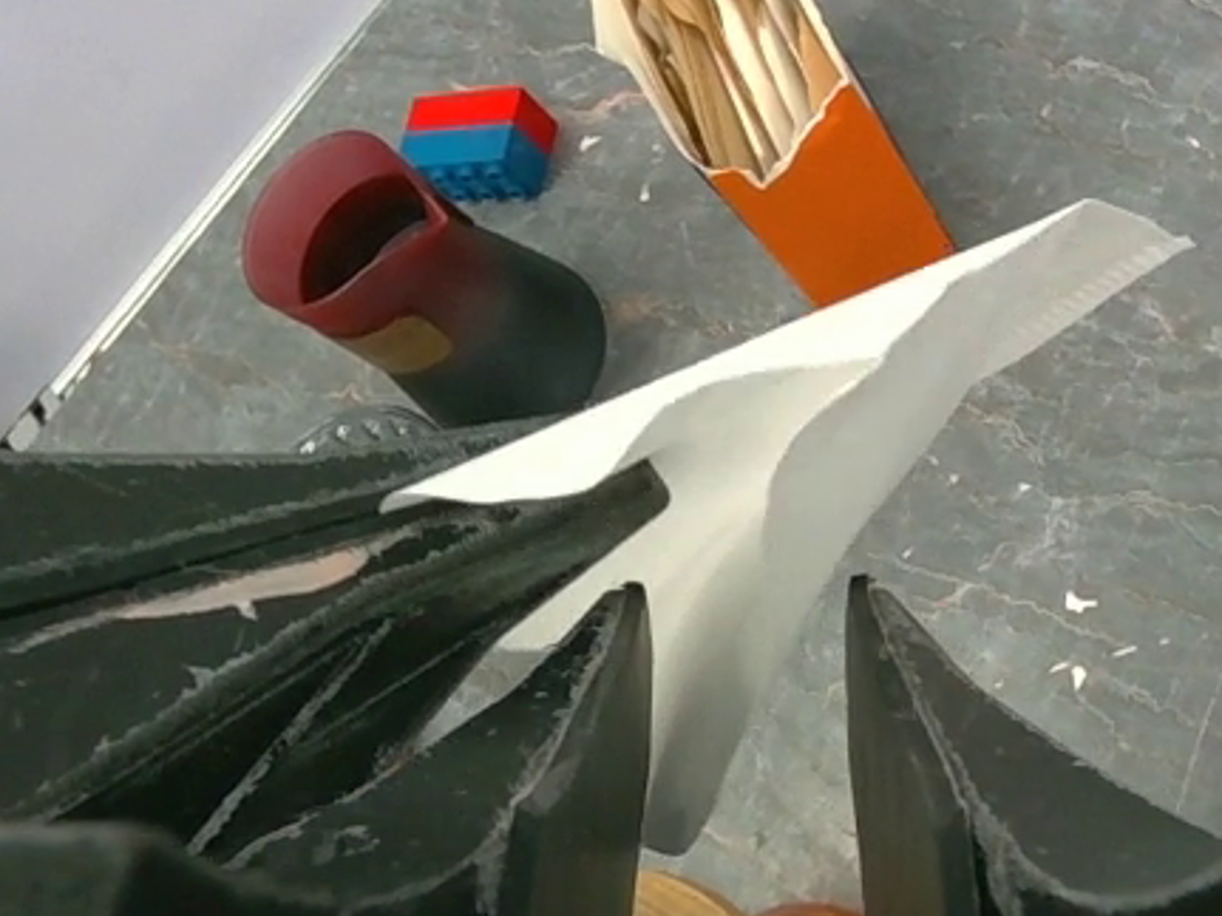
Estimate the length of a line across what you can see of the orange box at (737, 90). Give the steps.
Physical size ≈ 6.0 cm
Endpoints: (667, 130), (828, 39)
Size in pixels = sqrt((828 - 667)^2 + (130 - 39)^2) = 185 px
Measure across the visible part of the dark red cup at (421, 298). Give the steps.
Physical size ≈ 6.4 cm
Endpoints: (377, 364), (473, 224)
Size in pixels = sqrt((473 - 377)^2 + (364 - 224)^2) = 170 px
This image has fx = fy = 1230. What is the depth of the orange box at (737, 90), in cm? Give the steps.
Distance from the camera = focal length * physical size / size in pixels = 1230 * 6.0 / 185 = 39.9 cm
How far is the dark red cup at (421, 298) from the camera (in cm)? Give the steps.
Distance from the camera = focal length * physical size / size in pixels = 1230 * 6.4 / 170 = 46.3 cm
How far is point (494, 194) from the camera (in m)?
0.581
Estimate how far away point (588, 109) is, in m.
0.582
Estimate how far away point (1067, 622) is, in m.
0.419
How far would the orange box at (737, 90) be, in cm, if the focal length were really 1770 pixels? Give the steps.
Distance from the camera = focal length * physical size / size in pixels = 1770 * 6.0 / 185 = 57.4 cm
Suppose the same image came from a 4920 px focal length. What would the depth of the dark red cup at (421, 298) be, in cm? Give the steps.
Distance from the camera = focal length * physical size / size in pixels = 4920 * 6.4 / 170 = 185.2 cm
